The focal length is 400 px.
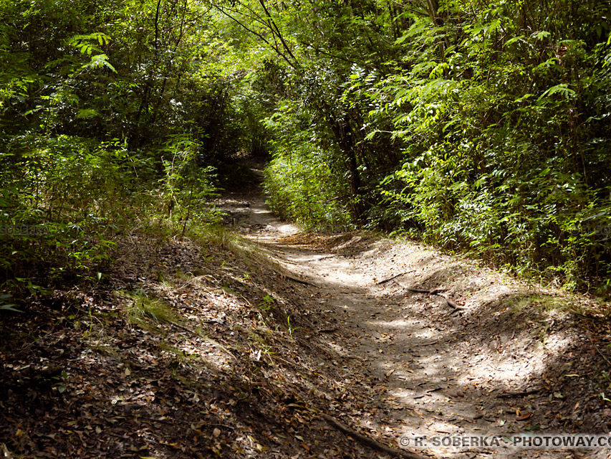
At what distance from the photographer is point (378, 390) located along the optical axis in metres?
4.41

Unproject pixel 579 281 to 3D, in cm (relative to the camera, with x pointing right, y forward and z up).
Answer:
(332, 481, -63)

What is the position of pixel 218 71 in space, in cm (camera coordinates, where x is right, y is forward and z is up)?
(-343, 1578, 621)

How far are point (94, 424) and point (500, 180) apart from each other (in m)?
5.95

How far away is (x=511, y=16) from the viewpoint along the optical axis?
210 inches

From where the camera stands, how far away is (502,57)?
550 cm

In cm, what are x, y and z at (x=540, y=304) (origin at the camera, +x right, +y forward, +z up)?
(284, 481, -90)

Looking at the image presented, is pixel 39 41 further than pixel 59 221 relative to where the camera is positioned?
Yes

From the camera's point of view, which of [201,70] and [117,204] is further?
[201,70]

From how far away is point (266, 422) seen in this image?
3.22 m

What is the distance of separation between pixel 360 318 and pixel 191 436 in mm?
4139

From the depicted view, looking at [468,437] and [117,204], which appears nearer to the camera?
[468,437]

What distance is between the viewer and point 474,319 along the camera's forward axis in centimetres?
552

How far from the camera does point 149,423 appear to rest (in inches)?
106

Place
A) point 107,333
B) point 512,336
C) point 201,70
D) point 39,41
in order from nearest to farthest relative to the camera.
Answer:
point 107,333 → point 512,336 → point 39,41 → point 201,70

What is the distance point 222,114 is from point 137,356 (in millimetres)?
18353

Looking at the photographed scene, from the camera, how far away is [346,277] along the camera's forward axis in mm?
8851

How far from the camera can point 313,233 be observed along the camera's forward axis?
14.5 m

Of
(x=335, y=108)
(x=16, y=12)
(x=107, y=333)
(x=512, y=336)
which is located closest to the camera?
(x=107, y=333)

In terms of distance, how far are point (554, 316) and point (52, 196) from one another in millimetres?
5822

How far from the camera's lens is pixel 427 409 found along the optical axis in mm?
4077

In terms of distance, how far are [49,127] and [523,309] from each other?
22.0 ft

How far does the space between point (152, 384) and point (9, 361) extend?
0.93 metres
